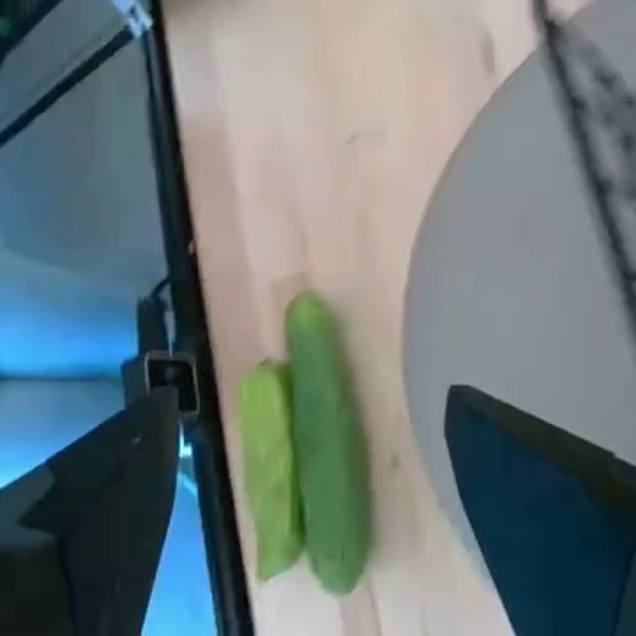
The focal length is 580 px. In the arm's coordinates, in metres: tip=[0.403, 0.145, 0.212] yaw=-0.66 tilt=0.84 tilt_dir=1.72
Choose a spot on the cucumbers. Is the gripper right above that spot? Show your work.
Cucumbers: at (311, 469)
Where the gripper would land: (562, 418)
Error right in the image ~ -0.117 m
Error up in the image ~ -0.026 m
Image right, in the arm's axes = (cos(yaw), sin(yaw)) = (cos(-0.66), sin(-0.66)) = (0.790, -0.613)
Image up, in the arm's axes = (-sin(yaw), cos(yaw)) = (0.613, 0.790)
Move = error right * image right + error up * image up = -0.117 * (0.790, -0.613) + (-0.026) * (0.613, 0.790) = (-0.108, 0.051) m
Target = tip + move = (0.403, 0.145) + (-0.108, 0.051) = (0.295, 0.196) m
Distance to move = sqrt((-0.108)**2 + 0.051**2) = 0.119 m
Lined up (within 0.02 m)? 0.119 >= 0.02, so no
